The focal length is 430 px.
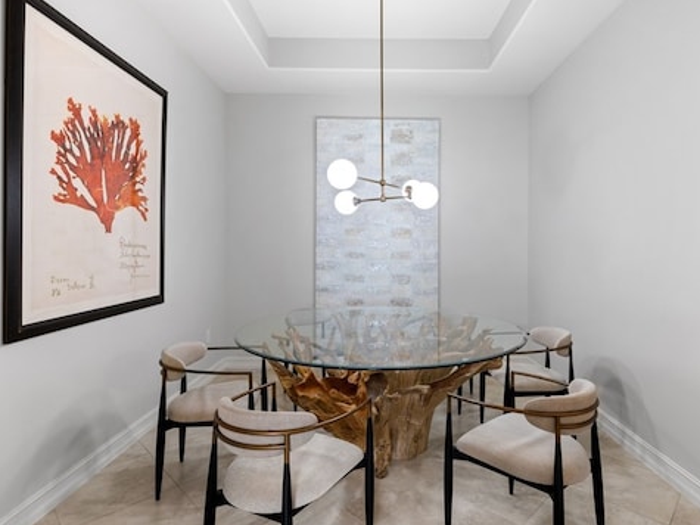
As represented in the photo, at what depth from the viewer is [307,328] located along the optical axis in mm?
2582

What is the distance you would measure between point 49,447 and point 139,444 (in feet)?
2.14

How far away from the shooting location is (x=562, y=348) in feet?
7.54

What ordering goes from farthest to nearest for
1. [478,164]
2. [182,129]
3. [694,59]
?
[478,164], [182,129], [694,59]

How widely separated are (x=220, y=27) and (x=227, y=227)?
1840 mm

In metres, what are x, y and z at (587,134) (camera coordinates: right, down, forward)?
(1.69, -0.90, 2.91)

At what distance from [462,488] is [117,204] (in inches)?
93.5

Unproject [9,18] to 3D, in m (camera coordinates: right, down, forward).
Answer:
(-1.32, -0.95, 1.80)

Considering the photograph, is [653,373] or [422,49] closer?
[653,373]

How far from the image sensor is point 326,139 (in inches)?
164

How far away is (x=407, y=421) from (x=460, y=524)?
0.58 m

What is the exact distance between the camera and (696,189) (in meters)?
1.90

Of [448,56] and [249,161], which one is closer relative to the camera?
[448,56]

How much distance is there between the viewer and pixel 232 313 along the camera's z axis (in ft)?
14.2

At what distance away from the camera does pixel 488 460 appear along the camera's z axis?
5.14 ft

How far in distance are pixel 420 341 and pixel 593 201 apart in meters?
1.71

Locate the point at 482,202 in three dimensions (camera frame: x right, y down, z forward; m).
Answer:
(1.31, -0.58, 4.11)

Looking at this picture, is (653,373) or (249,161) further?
(249,161)

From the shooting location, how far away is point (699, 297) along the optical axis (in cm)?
188

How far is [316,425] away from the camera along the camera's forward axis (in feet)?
4.54

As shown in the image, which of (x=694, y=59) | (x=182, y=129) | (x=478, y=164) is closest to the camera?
(x=694, y=59)

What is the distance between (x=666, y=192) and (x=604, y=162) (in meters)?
0.65

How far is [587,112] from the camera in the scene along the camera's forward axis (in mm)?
2904
